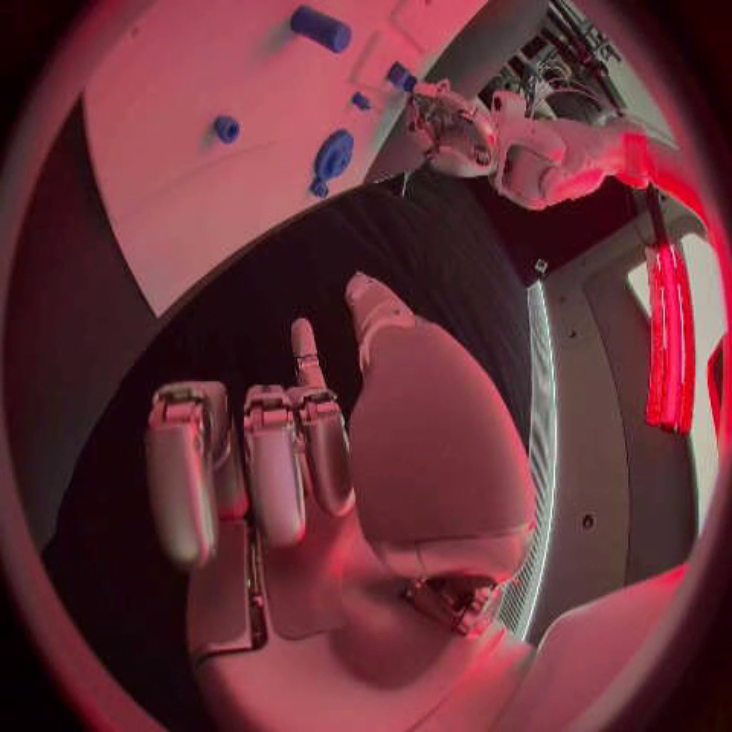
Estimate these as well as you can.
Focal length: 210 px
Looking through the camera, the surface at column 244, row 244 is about 212 millimetres away.
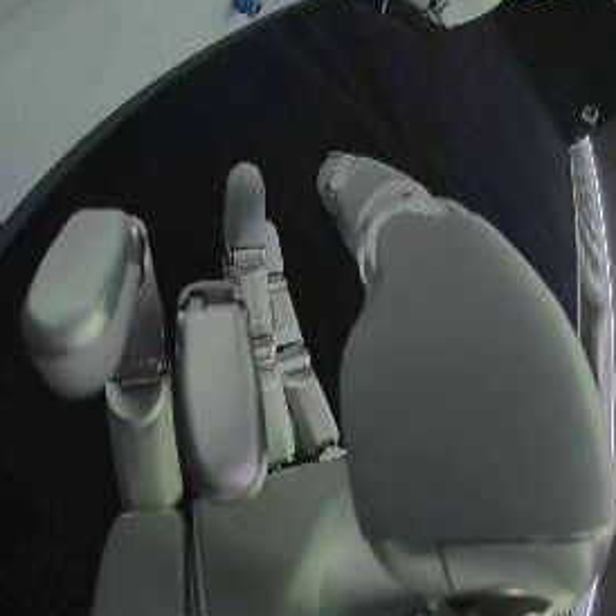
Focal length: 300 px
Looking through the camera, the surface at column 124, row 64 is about 165 millimetres away.
